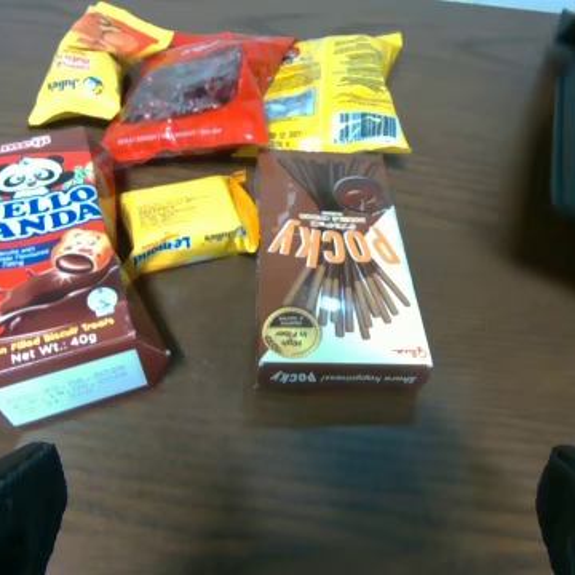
> left or right for the red snack packet @ column 192, row 112
(A) left (B) right
A
> Homework: in the wrist camera image, how far above or below the gripper axis is the red snack packet @ column 192, row 112?
(A) down by 30 mm (B) up by 30 mm
B
> Need to know: does aligning with the yellow packet @ column 189, row 218 require a leftward move of the jaws?
(A) No (B) Yes
B
> Depth reading at the red snack packet @ column 192, row 112?
(A) 167 mm (B) 308 mm (C) 91 mm (D) 568 mm
B
